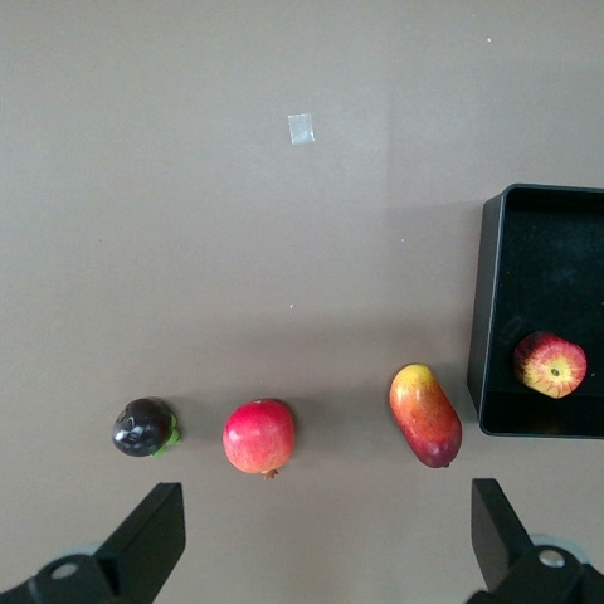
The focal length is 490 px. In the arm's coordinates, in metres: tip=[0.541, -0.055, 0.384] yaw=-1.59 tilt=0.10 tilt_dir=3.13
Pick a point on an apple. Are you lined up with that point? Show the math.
Apple: pixel (549, 364)
Where the gripper would land: (351, 296)
Offset right in the picture ≈ 0.204 m
Offset up in the picture ≈ -0.065 m
Picture right, in the arm's axes = (cos(yaw), sin(yaw)) = (cos(-1.59), sin(-1.59)) = (-0.019, -1.000)
Picture up, in the arm's axes = (-sin(yaw), cos(yaw)) = (1.000, -0.019)
Move = offset right · picture right + offset up · picture up = 0.204 · (-0.019, -1.000) + (-0.065) · (1.000, -0.019) = (-0.069, -0.203) m
Goal = tip + move = (0.541, -0.055) + (-0.069, -0.203) = (0.472, -0.258) m
Distance to move = √((-0.069)² + (-0.203)²) = 0.214 m
Lined up (within 0.02 m)? 0.214 ≥ 0.02, so no
